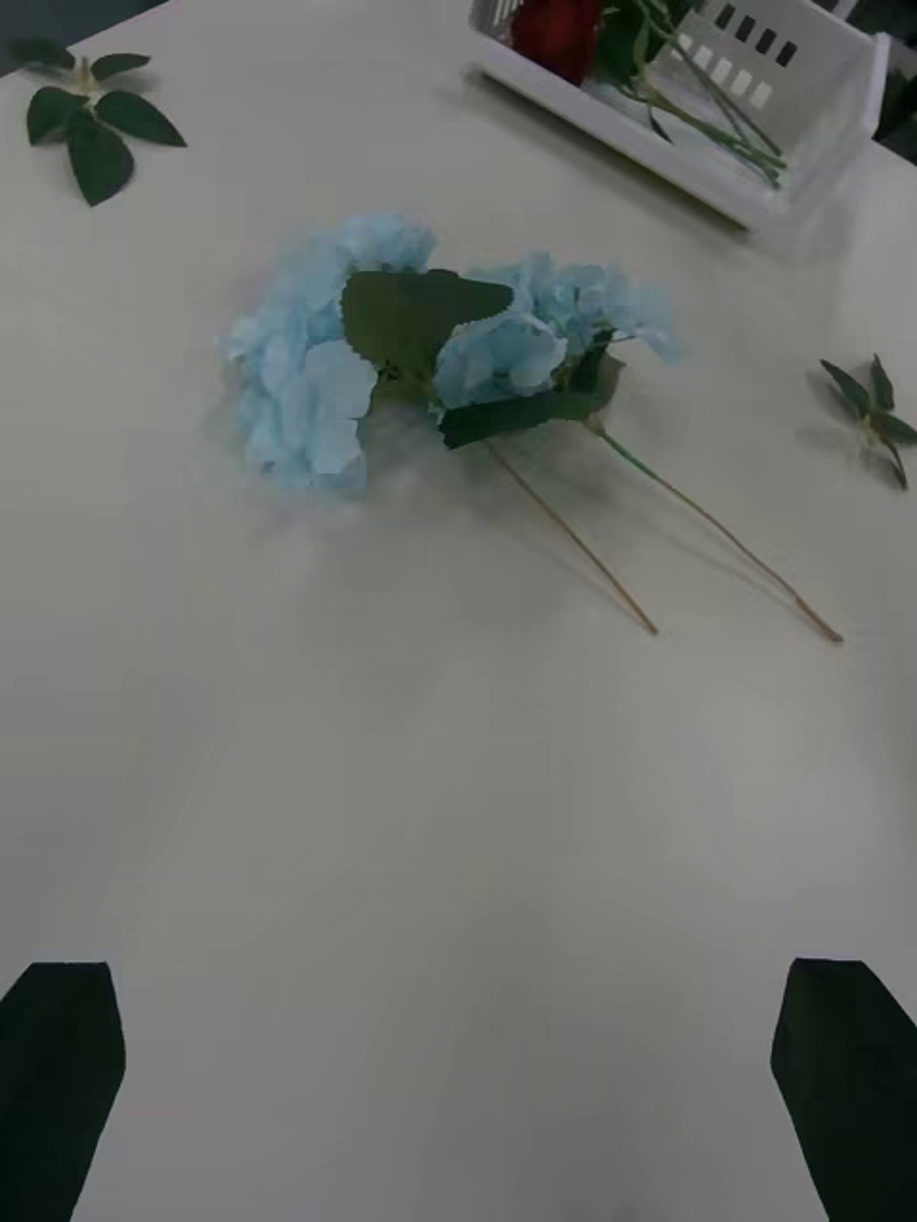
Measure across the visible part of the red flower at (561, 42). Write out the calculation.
Physical size ≈ 7.5 cm
Edge pixels: (512, 42), (595, 42)
Size in pixels = 595 − 512 = 83 px
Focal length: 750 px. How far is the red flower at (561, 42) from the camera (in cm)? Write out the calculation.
Distance = focal length × physical size ÷ size in pixels = 750 × 7.5 ÷ 83 = 67.8 cm
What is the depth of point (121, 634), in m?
0.332
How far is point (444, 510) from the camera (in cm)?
42.3
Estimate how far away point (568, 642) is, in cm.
40.6
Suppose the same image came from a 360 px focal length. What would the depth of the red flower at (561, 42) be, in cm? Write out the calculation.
Distance = focal length × physical size ÷ size in pixels = 360 × 7.5 ÷ 83 = 32.5 cm
